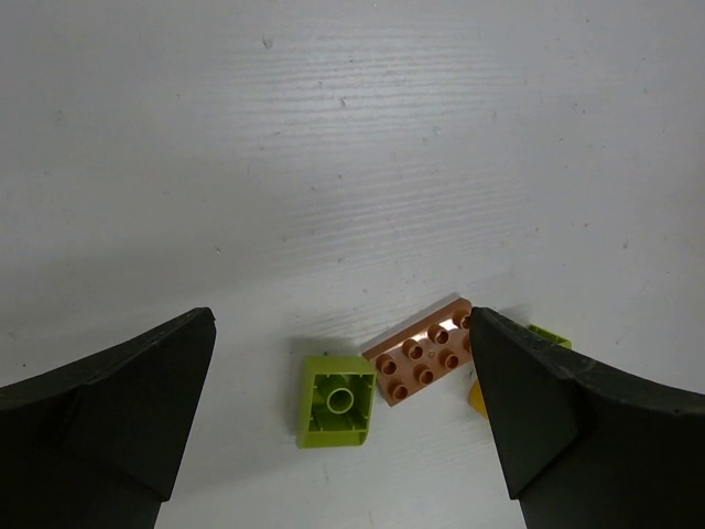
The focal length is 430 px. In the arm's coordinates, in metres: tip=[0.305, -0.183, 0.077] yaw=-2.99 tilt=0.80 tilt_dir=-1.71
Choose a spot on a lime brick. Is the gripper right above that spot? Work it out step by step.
Lime brick: at (336, 400)
Where the gripper would land: (305, 287)
Offset right in the picture ≈ 0.011 m
Offset up in the picture ≈ -0.054 m
Picture right, in the arm's axes = (cos(yaw), sin(yaw)) = (cos(-2.99), sin(-2.99)) = (-0.989, -0.151)
Picture up, in the arm's axes = (-sin(yaw), cos(yaw)) = (0.151, -0.989)
Move = offset right · picture right + offset up · picture up = 0.011 · (-0.989, -0.151) + (-0.054) · (0.151, -0.989) = (-0.019, 0.052) m
New position = tip + move = (0.305, -0.183) + (-0.019, 0.052) = (0.286, -0.131) m
Length of the move = √((-0.019)² + 0.052²) = 0.055 m
Lined up (within 0.02 m)? 0.055 ≥ 0.02, so no
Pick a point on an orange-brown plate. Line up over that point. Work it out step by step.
Orange-brown plate: at (424, 353)
Where the gripper would land: (305, 287)
Offset right in the picture ≈ 0.059 m
Offset up in the picture ≈ -0.036 m
Picture right, in the arm's axes = (cos(yaw), sin(yaw)) = (cos(-2.99), sin(-2.99)) = (-0.989, -0.151)
Picture up, in the arm's axes = (-sin(yaw), cos(yaw)) = (0.151, -0.989)
Move = offset right · picture right + offset up · picture up = 0.059 · (-0.989, -0.151) + (-0.036) · (0.151, -0.989) = (-0.064, 0.027) m
New position = tip + move = (0.305, -0.183) + (-0.064, 0.027) = (0.241, -0.156) m
Length of the move = √((-0.064)² + 0.027²) = 0.069 m
Already lined up (within 0.02 m)? 0.069 ≥ 0.02, so no
